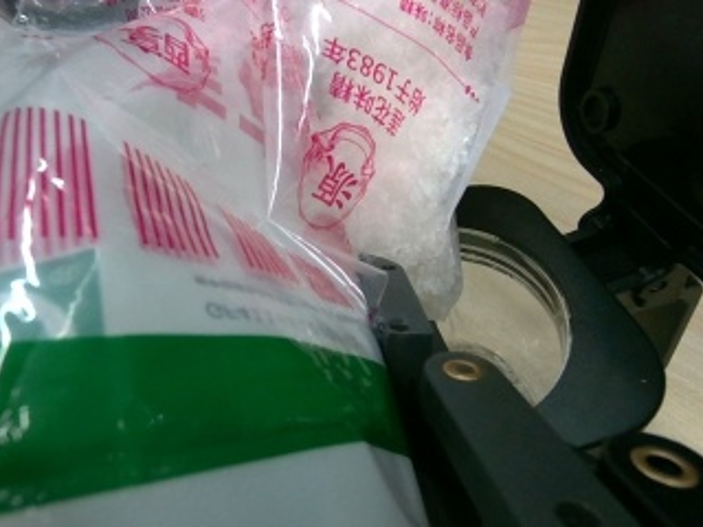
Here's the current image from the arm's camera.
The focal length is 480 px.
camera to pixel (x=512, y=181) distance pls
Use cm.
25.2cm, roughly.
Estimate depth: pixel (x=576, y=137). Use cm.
About 12.4cm from the camera.
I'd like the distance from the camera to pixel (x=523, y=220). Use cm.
About 12.6cm from the camera.
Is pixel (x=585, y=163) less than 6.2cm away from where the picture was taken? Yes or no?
no
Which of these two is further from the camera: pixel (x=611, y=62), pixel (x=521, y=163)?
Farther: pixel (x=521, y=163)
